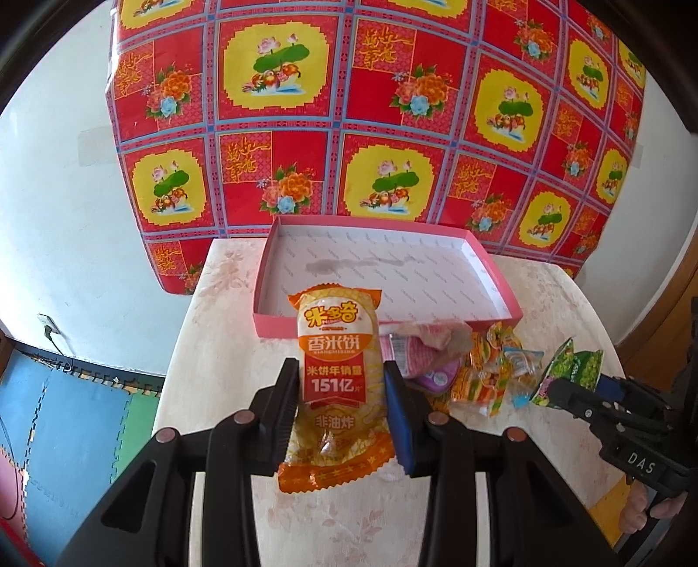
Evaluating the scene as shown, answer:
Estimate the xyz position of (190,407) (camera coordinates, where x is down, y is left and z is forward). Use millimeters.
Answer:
(88, 118, 178)

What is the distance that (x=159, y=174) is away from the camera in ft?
0.876

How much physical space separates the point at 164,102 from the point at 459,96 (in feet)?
1.158

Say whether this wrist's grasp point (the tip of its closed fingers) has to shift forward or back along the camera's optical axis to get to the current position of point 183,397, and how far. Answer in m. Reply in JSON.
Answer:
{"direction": "forward", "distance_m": 0.052}

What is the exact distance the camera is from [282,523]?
127 millimetres

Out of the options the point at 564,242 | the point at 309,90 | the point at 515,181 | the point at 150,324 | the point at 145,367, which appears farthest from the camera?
the point at 145,367

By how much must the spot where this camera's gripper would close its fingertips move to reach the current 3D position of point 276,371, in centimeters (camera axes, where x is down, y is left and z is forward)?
(2.8, 5.1, 8.5)

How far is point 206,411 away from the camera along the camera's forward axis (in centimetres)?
17.8

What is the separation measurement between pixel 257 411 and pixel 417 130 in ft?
1.060

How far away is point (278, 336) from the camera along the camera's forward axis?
0.775 ft

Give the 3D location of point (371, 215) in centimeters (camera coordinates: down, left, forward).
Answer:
(-11.0, -4.5, 34.7)

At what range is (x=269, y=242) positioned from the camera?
298mm

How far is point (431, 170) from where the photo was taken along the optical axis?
30.1 centimetres

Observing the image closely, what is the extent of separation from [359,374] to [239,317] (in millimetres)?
178

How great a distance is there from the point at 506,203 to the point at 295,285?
0.334 metres

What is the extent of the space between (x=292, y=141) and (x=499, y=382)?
12.84 inches

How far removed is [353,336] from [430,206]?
291 millimetres

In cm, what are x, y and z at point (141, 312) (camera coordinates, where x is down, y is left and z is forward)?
(3.2, 41.0, 44.8)

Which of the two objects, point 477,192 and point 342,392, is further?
point 477,192

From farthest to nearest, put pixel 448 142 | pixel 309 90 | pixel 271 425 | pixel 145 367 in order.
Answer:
pixel 145 367, pixel 448 142, pixel 309 90, pixel 271 425

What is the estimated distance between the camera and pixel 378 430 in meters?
0.099

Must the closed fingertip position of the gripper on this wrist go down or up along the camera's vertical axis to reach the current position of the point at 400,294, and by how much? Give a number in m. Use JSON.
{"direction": "up", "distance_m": 0.038}

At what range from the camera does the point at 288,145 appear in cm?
27.3

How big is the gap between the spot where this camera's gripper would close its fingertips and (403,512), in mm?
126

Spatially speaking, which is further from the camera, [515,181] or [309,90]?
[515,181]

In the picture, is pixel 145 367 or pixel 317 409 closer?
pixel 317 409

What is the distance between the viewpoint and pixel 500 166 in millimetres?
291
